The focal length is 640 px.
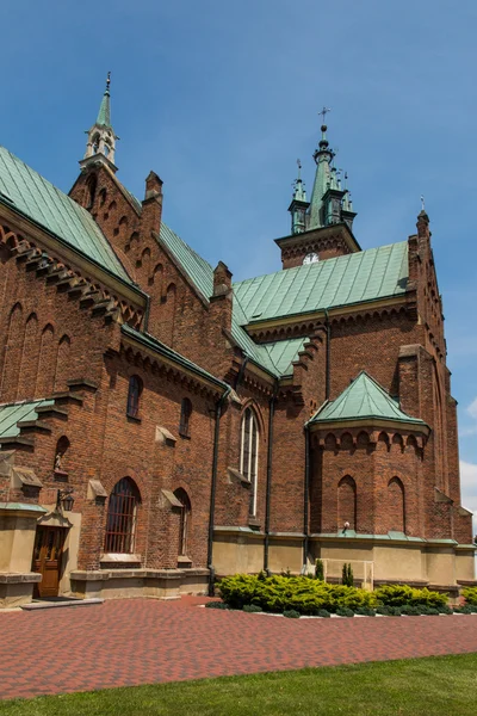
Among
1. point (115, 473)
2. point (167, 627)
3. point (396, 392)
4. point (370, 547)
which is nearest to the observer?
point (167, 627)

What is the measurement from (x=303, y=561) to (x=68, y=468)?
12.8 m

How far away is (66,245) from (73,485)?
10.7 m

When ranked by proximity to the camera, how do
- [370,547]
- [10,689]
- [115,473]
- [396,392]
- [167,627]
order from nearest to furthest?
[10,689], [167,627], [115,473], [370,547], [396,392]

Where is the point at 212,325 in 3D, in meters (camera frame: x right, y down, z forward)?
(-1.09, -1.39, 26.92)

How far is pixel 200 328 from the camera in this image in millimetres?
27250

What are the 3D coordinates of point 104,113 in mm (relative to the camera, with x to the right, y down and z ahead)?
(-7620, -13851, 36094)

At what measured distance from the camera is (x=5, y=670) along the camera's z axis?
28.4 feet

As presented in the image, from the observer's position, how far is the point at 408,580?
2459 cm

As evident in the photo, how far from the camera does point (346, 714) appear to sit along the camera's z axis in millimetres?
7371

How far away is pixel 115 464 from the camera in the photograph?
64.6ft

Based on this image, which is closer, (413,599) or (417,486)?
(413,599)

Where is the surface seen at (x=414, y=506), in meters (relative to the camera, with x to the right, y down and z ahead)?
(7.19, 6.07, 25.98)

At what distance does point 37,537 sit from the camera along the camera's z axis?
16875mm

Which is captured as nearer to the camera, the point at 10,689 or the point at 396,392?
the point at 10,689

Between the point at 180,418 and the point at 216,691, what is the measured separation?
50.3ft

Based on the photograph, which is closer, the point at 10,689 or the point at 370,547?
the point at 10,689

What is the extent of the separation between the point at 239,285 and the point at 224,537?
70.0ft

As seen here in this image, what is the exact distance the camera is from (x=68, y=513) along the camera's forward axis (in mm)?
17625

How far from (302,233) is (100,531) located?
40446 millimetres

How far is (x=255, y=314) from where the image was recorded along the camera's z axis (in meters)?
36.5

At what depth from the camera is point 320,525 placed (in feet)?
87.8

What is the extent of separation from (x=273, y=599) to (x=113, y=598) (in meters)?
4.78
